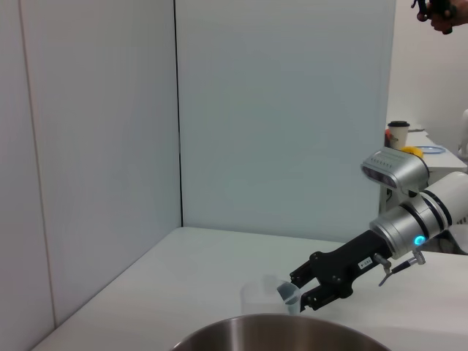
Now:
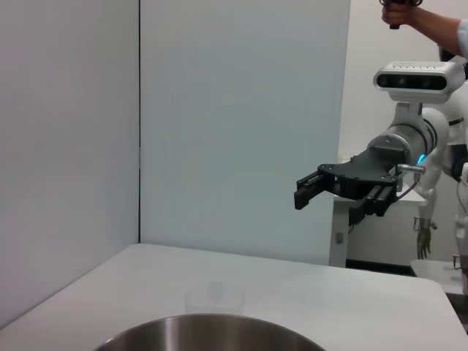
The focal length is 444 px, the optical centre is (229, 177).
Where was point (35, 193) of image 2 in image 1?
[89, 187]
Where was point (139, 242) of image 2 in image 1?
[182, 225]
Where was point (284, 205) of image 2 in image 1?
[332, 186]
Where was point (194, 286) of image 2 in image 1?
[246, 272]
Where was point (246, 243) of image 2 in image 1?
[293, 225]
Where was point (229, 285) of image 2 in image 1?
[280, 271]
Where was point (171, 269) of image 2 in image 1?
[220, 254]
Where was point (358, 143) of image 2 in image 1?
[398, 109]
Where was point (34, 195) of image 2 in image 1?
[87, 189]
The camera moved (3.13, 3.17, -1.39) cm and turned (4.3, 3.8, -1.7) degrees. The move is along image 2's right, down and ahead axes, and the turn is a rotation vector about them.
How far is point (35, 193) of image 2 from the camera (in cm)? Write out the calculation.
In image 1: (89, 187)
Lens distortion: small
With the camera's turn undone = (89, 187) rotated by (-4.3, -3.8, 1.7) degrees = (54, 216)
Parallax in y = 216 - 193 = 23 px
Pixels from centre = 216 - 177 = 39 px
Depth = (focal length * move down - pixels from centre * move ahead) / parallax = (444 * 3.17 - 39 * (-1.39)) / 23 = (1407.48 - (-54.21)) / 23 = 1461.69 / 23 = 63.6 cm
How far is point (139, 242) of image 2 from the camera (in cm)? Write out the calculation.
In image 1: (182, 225)
Lens distortion: small
With the camera's turn undone = (182, 225) rotated by (-4.3, -3.8, 1.7) degrees = (149, 258)
Parallax in y = 258 - 242 = 16 px
Pixels from centre = 258 - 177 = 81 px
Depth = (focal length * move down - pixels from centre * move ahead) / parallax = (444 * 3.17 - 81 * (-1.39)) / 16 = (1407.48 - (-112.59)) / 16 = 1520.07 / 16 = 95.0 cm
